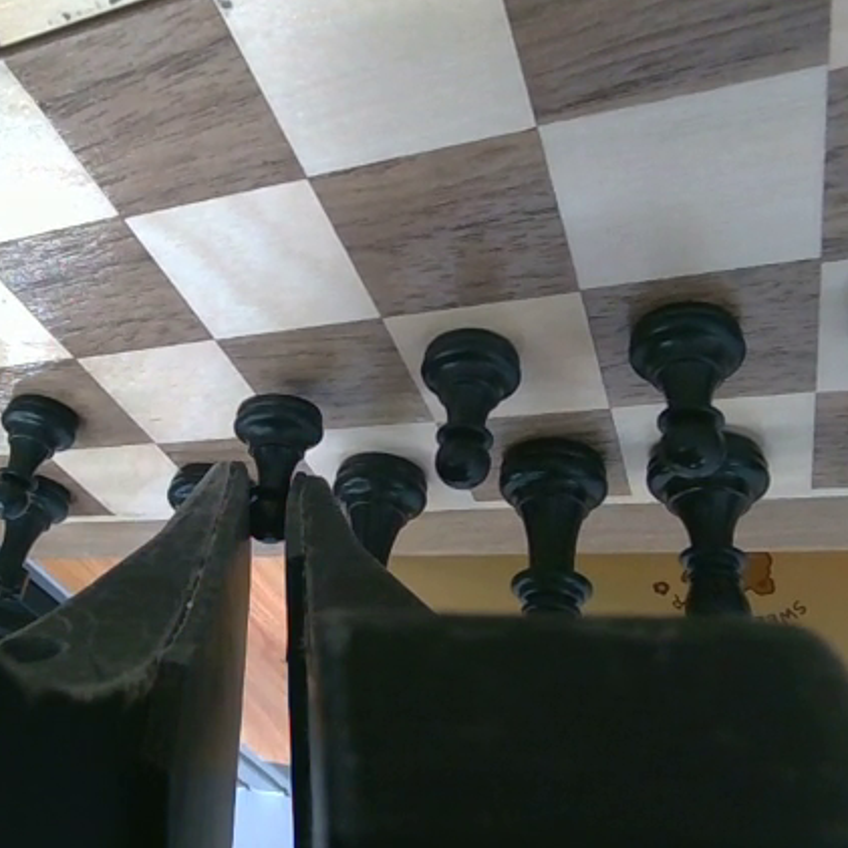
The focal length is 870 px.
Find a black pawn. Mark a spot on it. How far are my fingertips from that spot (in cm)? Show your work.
Where the fingertips would meet: at (269, 484), depth ~ 14.9 cm
Black pawn: at (470, 369), depth ~ 13.4 cm
Forward = object depth - fingertip depth = 13.4 - 14.9 = -1.5 cm
Right of the fingertips ~ 3.2 cm
Down from the fingertips ~ -2.0 cm
Distance = sqrt(forward**2 + right**2 + down**2) = sqrt((-1.5)**2 + 3.2**2 + (-2.0)**2) = 4.1 cm
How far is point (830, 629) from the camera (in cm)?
18.2
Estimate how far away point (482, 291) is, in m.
0.13
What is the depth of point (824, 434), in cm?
14.1
